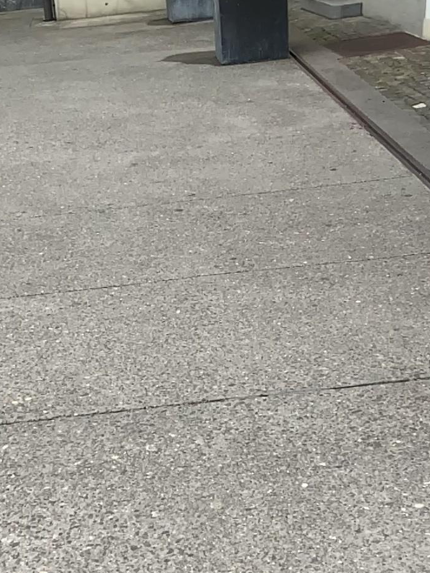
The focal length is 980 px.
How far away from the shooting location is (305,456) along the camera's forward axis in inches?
114

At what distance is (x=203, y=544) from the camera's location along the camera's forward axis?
8.28 ft

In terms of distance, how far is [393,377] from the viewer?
3310 mm

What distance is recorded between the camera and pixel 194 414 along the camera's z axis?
3.16m

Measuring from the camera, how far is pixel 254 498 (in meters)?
2.70

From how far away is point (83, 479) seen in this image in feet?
9.32

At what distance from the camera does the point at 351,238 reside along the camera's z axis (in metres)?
4.52

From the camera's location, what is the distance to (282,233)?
15.2ft

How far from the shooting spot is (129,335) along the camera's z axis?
3.74 metres
